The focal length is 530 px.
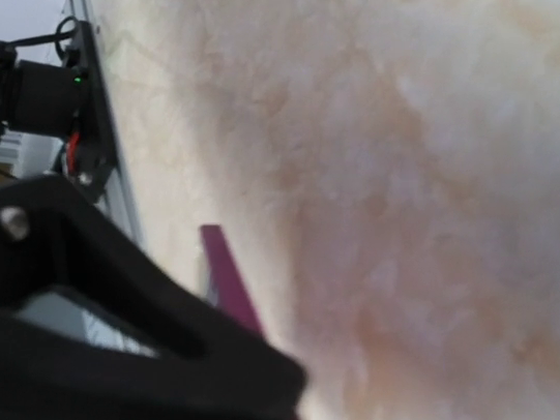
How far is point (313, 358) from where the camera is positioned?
0.654 feet

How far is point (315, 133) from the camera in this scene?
0.210 metres

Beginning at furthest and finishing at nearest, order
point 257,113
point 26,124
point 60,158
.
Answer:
point 60,158, point 26,124, point 257,113

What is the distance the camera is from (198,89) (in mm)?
291

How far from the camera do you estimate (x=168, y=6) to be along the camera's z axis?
1.104ft

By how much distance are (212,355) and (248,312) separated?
1.10 inches

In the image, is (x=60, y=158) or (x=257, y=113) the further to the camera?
(x=60, y=158)

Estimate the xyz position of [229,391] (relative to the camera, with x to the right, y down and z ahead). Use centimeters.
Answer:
(-0.7, 2.5, 6.9)

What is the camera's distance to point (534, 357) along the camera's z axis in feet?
0.429

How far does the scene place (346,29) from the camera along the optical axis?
0.200m

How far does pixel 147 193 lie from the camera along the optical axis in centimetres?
33.3

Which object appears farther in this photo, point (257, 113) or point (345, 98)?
point (257, 113)

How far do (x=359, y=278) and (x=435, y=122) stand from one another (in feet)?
0.196

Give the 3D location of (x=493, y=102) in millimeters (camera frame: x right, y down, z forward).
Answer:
(62, -31, 148)

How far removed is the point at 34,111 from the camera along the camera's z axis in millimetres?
402

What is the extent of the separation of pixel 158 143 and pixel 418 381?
0.746ft

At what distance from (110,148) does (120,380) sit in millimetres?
342

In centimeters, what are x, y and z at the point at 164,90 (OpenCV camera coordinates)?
(-7.4, -7.7, 32.9)

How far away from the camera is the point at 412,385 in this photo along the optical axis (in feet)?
0.529

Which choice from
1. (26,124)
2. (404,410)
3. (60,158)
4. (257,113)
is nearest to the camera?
(404,410)

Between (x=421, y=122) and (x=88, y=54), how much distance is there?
372 mm

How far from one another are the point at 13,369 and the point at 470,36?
15.1 cm
